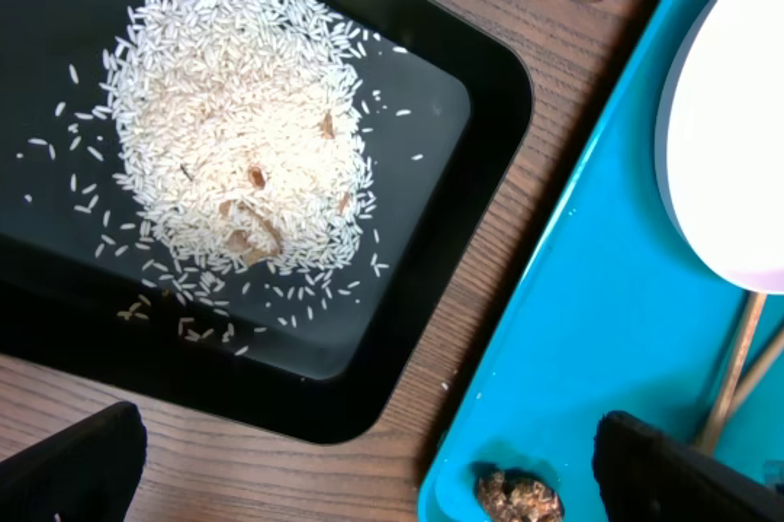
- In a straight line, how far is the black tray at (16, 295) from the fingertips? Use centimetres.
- The gap between the jaw tips and the black tray is about 19.2 cm.
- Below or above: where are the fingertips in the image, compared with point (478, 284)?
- In the image, the fingertips are below point (478, 284).
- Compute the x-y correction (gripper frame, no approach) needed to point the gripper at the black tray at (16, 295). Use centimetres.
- To line the gripper up with the black tray at (16, 295) in its own frame, it should move 15.6 cm to the left and 3.1 cm down.
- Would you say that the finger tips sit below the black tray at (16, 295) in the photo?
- Yes.
